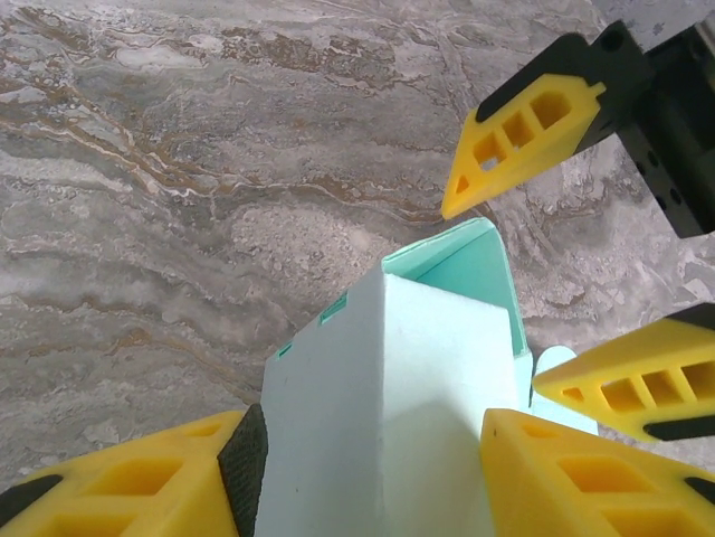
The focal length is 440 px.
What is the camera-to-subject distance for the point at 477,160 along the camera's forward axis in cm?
15.7

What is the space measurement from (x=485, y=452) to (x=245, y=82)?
221 mm

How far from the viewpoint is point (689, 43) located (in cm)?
13.1

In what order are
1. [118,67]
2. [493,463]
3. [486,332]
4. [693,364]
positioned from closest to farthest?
1. [493,463]
2. [486,332]
3. [693,364]
4. [118,67]

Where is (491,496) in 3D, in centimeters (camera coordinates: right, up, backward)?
(2.5, -4.5, -8.7)

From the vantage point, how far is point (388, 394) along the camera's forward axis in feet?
0.290

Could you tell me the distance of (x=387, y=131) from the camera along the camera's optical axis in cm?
27.0

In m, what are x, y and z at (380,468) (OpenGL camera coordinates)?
(0.003, -0.037, -0.081)

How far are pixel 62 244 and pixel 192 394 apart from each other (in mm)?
76

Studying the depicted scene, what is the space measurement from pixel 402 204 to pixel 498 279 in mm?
136

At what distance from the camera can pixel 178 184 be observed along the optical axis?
19.6cm

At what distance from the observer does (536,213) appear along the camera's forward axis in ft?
0.991

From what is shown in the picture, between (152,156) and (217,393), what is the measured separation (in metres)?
0.109

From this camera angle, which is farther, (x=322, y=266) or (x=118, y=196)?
(x=322, y=266)

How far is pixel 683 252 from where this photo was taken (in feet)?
1.214

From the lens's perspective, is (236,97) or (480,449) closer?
(480,449)

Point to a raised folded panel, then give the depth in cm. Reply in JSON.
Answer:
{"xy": [380, 369], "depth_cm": 9.0}

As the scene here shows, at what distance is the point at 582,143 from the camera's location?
16.5 cm
